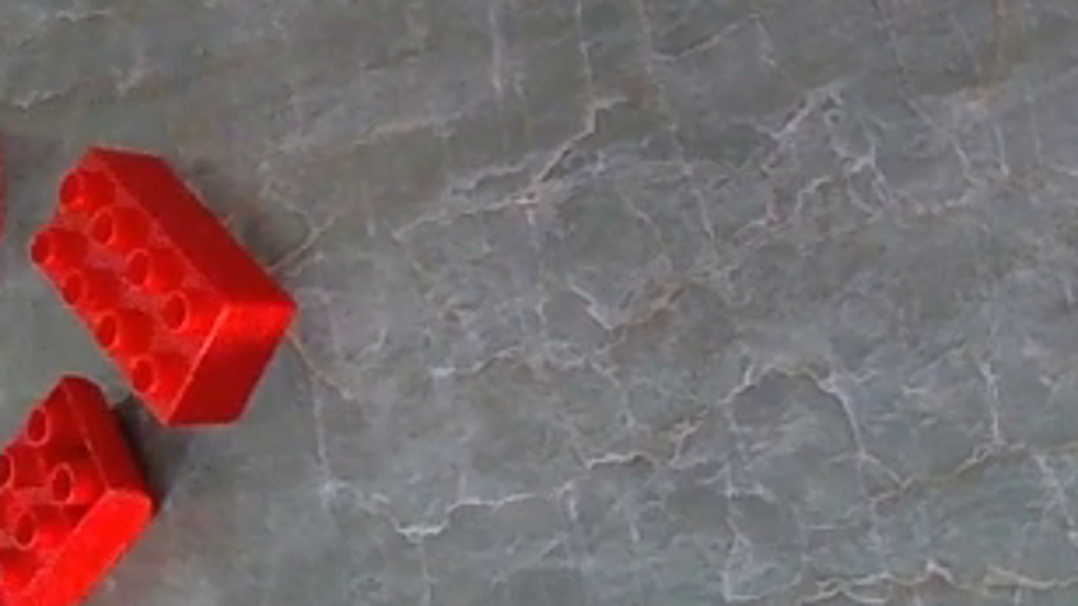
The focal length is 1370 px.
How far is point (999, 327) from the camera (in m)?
0.213
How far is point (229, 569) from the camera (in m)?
0.297
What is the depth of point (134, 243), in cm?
29.8
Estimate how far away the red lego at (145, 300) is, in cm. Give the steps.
True size ≈ 3.5 cm
Edge pixels: (101, 342), (222, 229)
Size in the image = √((222 − 101)² + (342 − 229)²) = 166 px
Depth = focal length × true size ÷ size in the image = 1370 × 3.5 ÷ 166 = 28.9 cm
